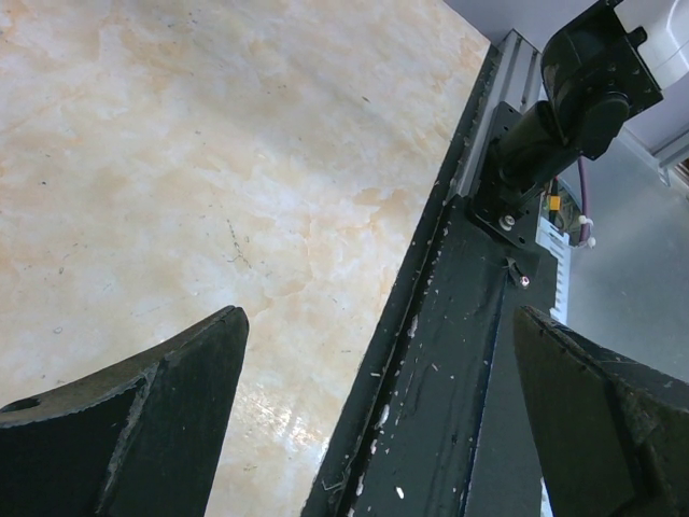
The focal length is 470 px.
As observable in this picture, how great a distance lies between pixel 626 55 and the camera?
30.3cm

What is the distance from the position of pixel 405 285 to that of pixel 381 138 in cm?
13.3

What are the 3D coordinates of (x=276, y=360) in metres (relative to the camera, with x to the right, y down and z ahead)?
(-0.035, 0.053, 0.246)

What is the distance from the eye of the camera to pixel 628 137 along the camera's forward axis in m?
0.649

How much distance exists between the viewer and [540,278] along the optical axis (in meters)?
0.380

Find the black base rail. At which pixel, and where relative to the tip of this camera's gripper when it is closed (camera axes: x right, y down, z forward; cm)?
(452,355), offset (6.0, 4.4, 14.9)

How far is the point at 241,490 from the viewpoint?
0.209 m

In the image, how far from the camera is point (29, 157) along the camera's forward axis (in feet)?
0.781

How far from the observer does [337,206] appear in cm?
31.9

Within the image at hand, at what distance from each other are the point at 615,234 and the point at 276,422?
434 millimetres

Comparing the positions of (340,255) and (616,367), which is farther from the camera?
(340,255)

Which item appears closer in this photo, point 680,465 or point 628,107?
point 680,465

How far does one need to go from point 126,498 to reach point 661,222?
65.9 centimetres

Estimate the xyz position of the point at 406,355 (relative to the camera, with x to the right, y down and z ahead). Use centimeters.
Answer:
(3.8, 6.0, 28.3)

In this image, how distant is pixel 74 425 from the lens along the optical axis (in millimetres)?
70

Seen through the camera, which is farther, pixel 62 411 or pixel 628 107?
pixel 628 107

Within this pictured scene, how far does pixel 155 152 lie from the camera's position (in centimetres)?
27.3

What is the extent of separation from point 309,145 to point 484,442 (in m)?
0.229
